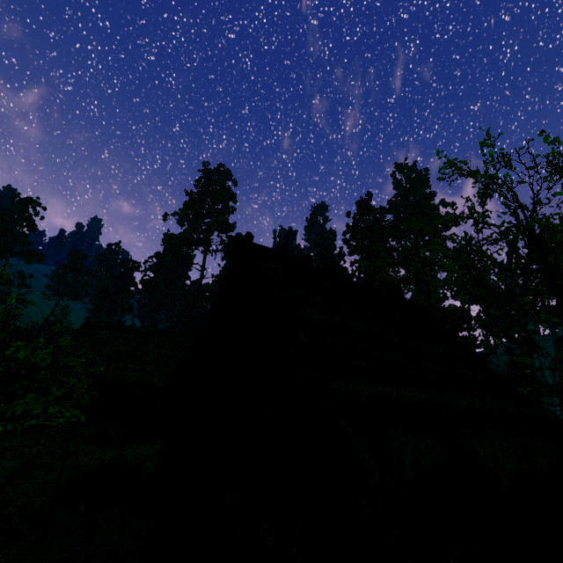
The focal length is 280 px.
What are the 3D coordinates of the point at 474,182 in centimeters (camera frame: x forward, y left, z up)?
(827, -567, 291)

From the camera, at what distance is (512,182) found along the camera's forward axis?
1231cm

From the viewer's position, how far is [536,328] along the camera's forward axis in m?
10.5

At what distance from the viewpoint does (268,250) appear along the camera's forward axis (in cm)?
804

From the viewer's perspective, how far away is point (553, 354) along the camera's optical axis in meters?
73.4

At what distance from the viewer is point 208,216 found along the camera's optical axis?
65.0 meters

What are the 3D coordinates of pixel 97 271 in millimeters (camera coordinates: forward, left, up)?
(70562, 46196, 2536)

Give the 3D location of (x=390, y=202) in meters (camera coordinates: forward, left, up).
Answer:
(63.34, -24.45, 17.72)

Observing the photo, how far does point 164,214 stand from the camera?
6397 centimetres

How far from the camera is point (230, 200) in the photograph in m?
67.8

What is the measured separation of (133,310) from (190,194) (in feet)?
122

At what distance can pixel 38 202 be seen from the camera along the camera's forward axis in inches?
2366

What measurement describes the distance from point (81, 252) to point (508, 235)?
78255 mm

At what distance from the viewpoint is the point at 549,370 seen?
9969 millimetres
